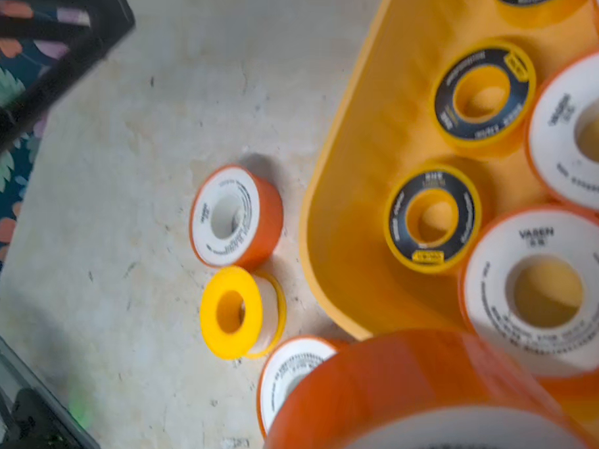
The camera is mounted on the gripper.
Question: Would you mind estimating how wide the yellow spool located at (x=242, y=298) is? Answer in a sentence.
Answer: It measures about 0.059 m.

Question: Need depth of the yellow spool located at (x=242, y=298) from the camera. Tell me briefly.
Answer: About 0.299 m from the camera.

